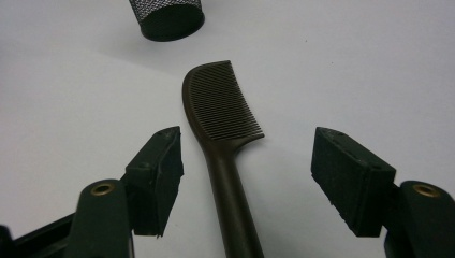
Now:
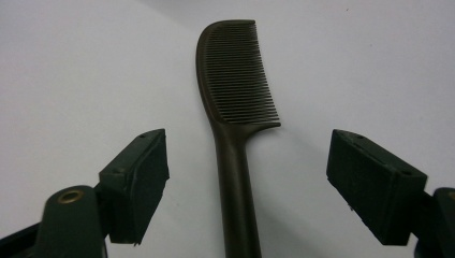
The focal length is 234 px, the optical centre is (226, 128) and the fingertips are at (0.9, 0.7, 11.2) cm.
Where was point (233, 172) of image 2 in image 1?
[224, 179]
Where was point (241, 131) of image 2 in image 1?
[229, 145]
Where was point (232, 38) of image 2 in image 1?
[212, 75]
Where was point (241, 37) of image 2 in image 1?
[220, 73]
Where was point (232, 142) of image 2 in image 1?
[220, 154]
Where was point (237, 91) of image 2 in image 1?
[221, 114]
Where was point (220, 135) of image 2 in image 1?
[209, 151]
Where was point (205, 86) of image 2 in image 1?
[192, 115]
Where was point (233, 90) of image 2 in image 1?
[217, 114]
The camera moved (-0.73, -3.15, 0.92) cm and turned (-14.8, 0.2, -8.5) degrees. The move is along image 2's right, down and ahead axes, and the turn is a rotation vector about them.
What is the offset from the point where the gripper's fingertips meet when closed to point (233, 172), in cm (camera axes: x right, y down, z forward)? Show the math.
In image 1: (224, 179)
Lens distortion: small
Without the rotation = (224, 179) rotated by (14.8, -0.2, 8.5) degrees = (220, 117)
Disparity in y = 117 - 172 = -55 px
Pixels from centre = 117 - 128 = -11 px
Depth = (focal length * move down - pixels from centre * move ahead) / disparity = (234 * (-3.15) - (-11) * 0.92) / (-55) = (-737.1 - (-10.12)) / (-55) = -726.98 / (-55) = 13.2 cm
Right of the camera = (x - centre x) * depth / focal length = (233 - 226) * 13.2 / 234 = 0.4 cm
Down from the camera = (y - centre y) * depth / focal length = (172 - 128) * 13.2 / 234 = 2.5 cm
Offset = (right, down, depth) - fingertips = (0.4, 2.5, 13.2) - (0.9, 0.7, 11.2) = (-0.5, 1.8, 2.0) cm
Between the fingers? no
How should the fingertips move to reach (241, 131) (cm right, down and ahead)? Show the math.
In image 1: (229, 145)
Lens distortion: small
Without the rotation = (229, 145) rotated by (14.8, -0.2, 8.5) degrees = (230, 84)
Disparity in y = 84 - 131 = -47 px
Pixels from centre = 84 - 128 = -44 px
Depth = (focal length * move down - pixels from centre * move ahead) / disparity = (234 * (-3.15) - (-44) * 0.92) / (-47) = (-737.1 - (-40.48)) / (-47) = -696.62 / (-47) = 14.8 cm
Right of the camera = (x - centre x) * depth / focal length = (241 - 226) * 14.8 / 234 = 0.9 cm
Down from the camera = (y - centre y) * depth / focal length = (131 - 128) * 14.8 / 234 = 0.2 cm
Offset = (right, down, depth) - fingertips = (0.9, 0.2, 14.8) - (0.9, 0.7, 11.2) = (0.0, -0.5, 3.6) cm
Between the fingers? no
